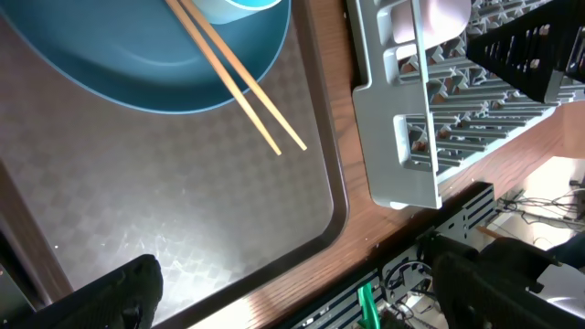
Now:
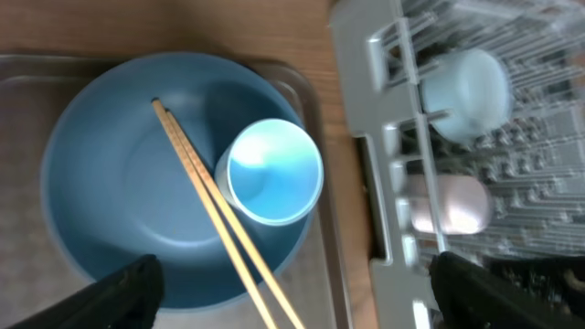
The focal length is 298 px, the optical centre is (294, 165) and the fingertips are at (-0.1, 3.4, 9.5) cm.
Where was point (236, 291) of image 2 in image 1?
[220, 99]
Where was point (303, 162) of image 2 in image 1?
out of view
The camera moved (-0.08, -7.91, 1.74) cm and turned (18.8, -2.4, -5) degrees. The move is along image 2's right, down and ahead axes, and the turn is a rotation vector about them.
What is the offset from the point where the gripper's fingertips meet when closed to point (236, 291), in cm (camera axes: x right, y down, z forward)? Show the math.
Match in image 1: (220, 99)
Lens distortion: small
Corrected for the turn = (220, 99) rotated by (-18.8, 2.4, 5) degrees = (236, 193)
Parallax in y = 193 - 291 = -98 px
Pixels from centre = 193 - 165 = 28 px
Depth = (focal length · move down - pixels from centre · move ahead) / parallax = (298 · (-7.91) - 28 · 1.74) / (-98) = (-2357.18 - 48.72) / (-98) = -2405.9 / (-98) = 24.6 cm
Right of the camera = (x - centre x) · depth / focal length = (236 - 294) · 24.6 / 298 = -4.8 cm
Down from the camera = (y - centre y) · depth / focal length = (291 - 165) · 24.6 / 298 = 10.4 cm
Offset = (right, down, depth) - fingertips = (-4.8, 10.4, 24.6) - (-0.1, 3.4, 9.5) = (-4.7, 7.0, 15.1) cm
Between the fingers? no
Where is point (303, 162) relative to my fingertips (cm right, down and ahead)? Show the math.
Match in image 1: out of view, so can't triangulate
Estimated depth ≈ 24.7 cm
Right of the camera = (x - centre x) · depth / focal length = (303 - 294) · 24.7 / 298 = 0.7 cm
Down from the camera = (y - centre y) · depth / focal length = (162 - 165) · 24.7 / 298 = -0.2 cm
Offset = (right, down, depth) - fingertips = (0.7, -0.2, 24.7) - (-0.1, 3.4, 9.5) = (0.8, -3.6, 15.2) cm
Between the fingers? no
